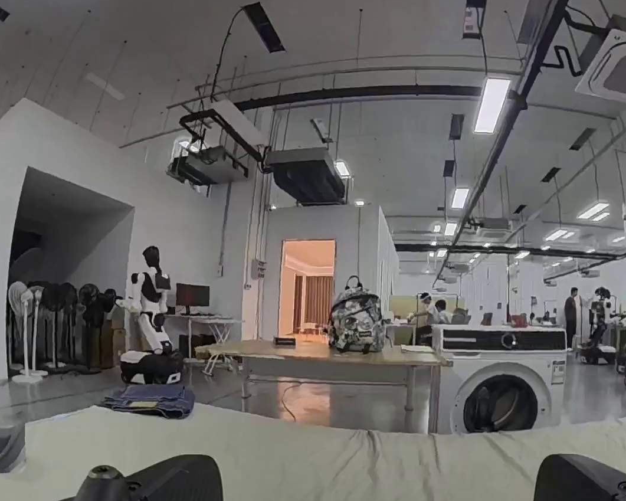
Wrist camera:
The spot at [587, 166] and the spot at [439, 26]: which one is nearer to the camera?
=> spot at [439, 26]
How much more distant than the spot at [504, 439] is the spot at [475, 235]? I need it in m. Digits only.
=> 6.89
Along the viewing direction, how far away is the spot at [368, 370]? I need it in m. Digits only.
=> 1.29
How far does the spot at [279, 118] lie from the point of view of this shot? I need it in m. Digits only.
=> 6.85
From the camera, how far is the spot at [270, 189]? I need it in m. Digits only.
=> 7.17
